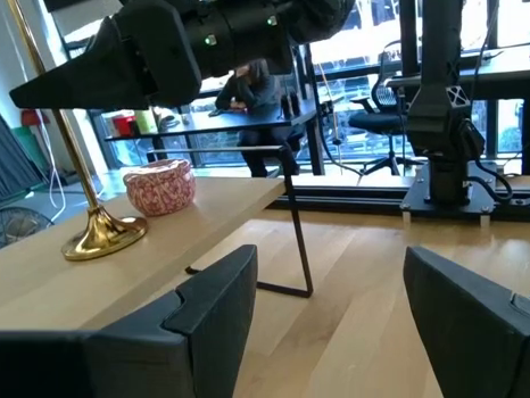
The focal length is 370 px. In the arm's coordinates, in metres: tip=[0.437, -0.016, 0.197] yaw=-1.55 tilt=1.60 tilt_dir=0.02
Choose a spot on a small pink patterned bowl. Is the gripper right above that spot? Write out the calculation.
Small pink patterned bowl: at (158, 190)
Spot straight below the gripper: below the image
Offset right in the image: about -0.140 m
Offset up in the image: about 0.220 m
Image right, in the arm's axes = (cos(yaw), sin(yaw)) = (cos(-1.55), sin(-1.55)) = (0.021, -1.000)
Image up, in the arm's axes = (-sin(yaw), cos(yaw)) = (1.000, 0.021)
Move = offset right * image right + offset up * image up = -0.140 * (0.021, -1.000) + 0.220 * (1.000, 0.021) = (0.217, 0.145) m
New position = tip + move = (0.437, -0.016) + (0.217, 0.145) = (0.654, 0.129) m
Distance to move = sqrt(0.217^2 + 0.145^2) = 0.261 m
Lined up (within 0.02 m)? 0.261 >= 0.02, so no
